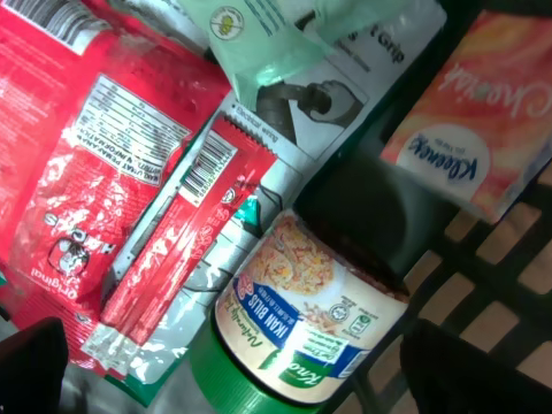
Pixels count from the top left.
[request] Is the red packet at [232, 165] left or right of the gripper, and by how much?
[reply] right by 1mm
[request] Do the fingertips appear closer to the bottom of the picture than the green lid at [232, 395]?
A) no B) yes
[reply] A
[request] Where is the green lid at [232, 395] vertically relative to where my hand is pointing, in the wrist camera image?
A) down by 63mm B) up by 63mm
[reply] A
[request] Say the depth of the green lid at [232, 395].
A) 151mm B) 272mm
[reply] A
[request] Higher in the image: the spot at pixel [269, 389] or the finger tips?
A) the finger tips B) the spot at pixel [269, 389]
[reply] A
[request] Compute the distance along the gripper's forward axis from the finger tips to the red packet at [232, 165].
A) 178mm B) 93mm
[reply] B
